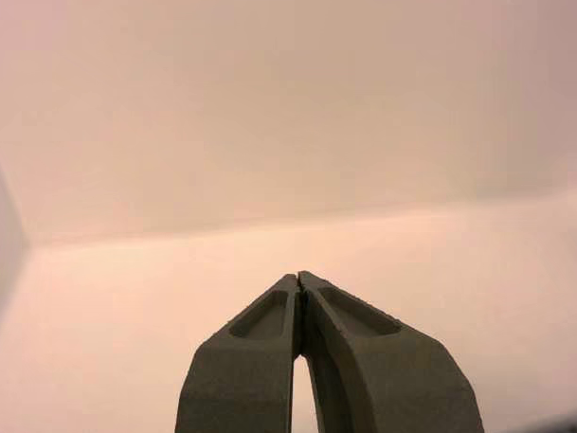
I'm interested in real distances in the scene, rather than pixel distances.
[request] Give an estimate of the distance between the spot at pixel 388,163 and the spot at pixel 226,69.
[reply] Around 10.3 inches, point to point.
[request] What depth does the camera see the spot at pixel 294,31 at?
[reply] 17.7 inches or so.
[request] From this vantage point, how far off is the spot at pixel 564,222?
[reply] Roughly 23.6 inches from the viewpoint.
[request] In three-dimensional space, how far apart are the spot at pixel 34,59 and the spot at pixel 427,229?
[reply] It comes to 20.8 inches.
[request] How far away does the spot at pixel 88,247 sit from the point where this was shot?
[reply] Approximately 22.0 inches.
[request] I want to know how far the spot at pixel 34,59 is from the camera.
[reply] Depth: 16.6 inches.
